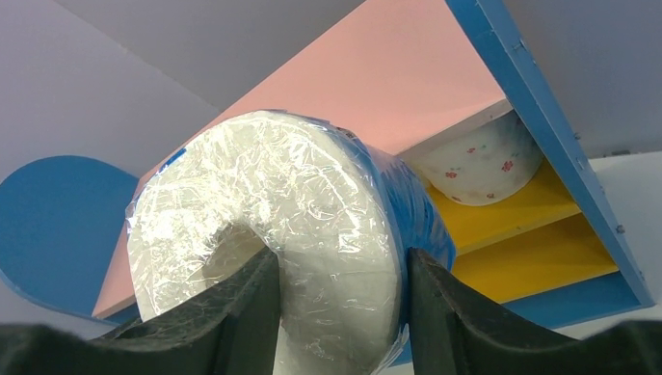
range the blue-and-white paper towel roll at pixel [324, 222] to the spot at pixel [512, 207] - 0.252 m
the spot at pixel [436, 293] vs the spot at pixel [395, 262] farther - The spot at pixel [395, 262]
lens-to-blue-and-white paper towel roll at pixel [324, 222] distance - 0.130 m
the spot at pixel [512, 207] camera depth - 0.332 m
the spot at pixel [341, 341] camera range - 0.128 m
